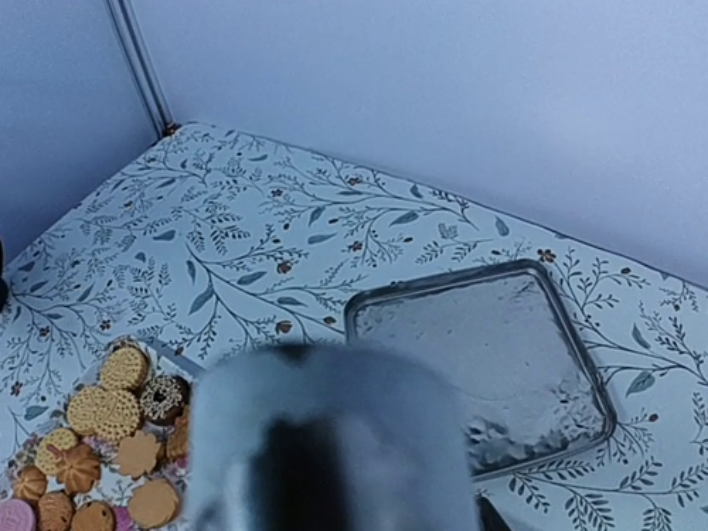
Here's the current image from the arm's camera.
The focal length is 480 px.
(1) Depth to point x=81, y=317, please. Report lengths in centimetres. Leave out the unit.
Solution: 47.4
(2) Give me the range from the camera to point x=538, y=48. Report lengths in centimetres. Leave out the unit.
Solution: 35.9
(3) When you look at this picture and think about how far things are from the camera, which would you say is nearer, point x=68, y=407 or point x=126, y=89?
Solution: point x=68, y=407
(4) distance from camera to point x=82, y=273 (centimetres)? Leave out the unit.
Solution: 52.4
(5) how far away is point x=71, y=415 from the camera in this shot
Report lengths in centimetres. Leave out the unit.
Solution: 36.8
